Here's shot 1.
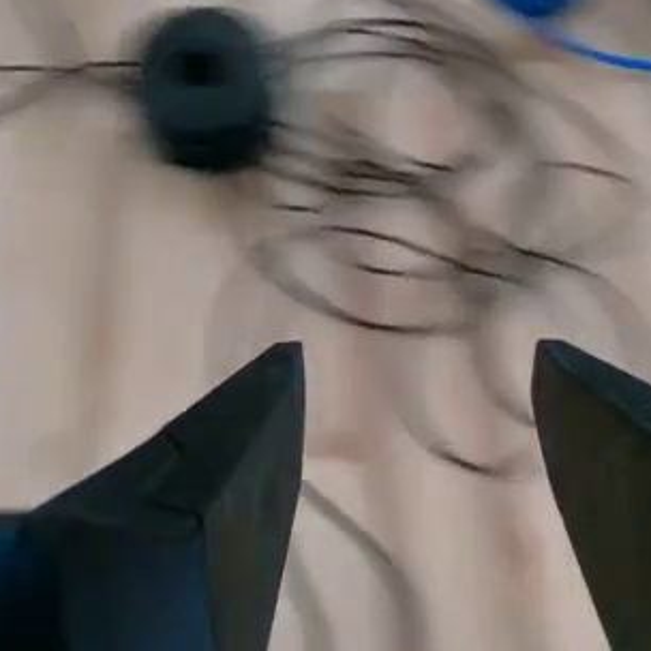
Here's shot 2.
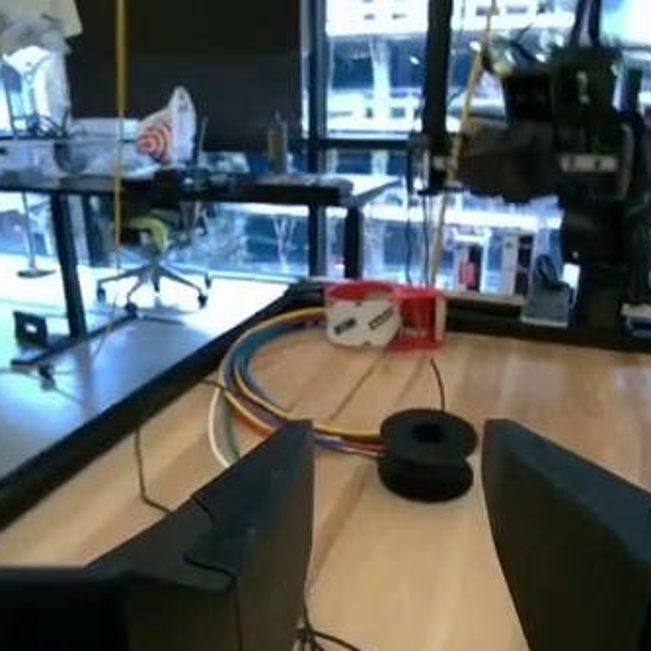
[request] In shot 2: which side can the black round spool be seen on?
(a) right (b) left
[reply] (a)
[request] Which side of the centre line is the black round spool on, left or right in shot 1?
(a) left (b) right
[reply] (a)
